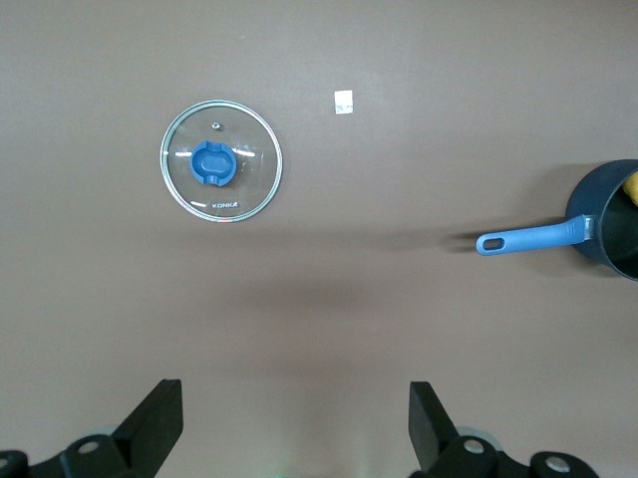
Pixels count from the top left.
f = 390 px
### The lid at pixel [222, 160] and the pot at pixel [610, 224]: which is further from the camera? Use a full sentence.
Depth comparison of the lid at pixel [222, 160] and the pot at pixel [610, 224]: the farther is the pot.

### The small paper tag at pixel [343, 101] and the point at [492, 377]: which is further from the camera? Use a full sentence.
Depth comparison of the small paper tag at pixel [343, 101] and the point at [492, 377]: the farther is the point at [492, 377].

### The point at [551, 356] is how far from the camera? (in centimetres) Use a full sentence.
From the viewpoint of this photo, the point at [551, 356] is 64.3 cm away.

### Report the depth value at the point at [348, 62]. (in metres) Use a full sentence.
From the lens, the point at [348, 62] is about 0.531 m away.

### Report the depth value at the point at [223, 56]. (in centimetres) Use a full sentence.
The point at [223, 56] is at a depth of 52.5 cm.

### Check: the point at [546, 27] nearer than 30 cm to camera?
No

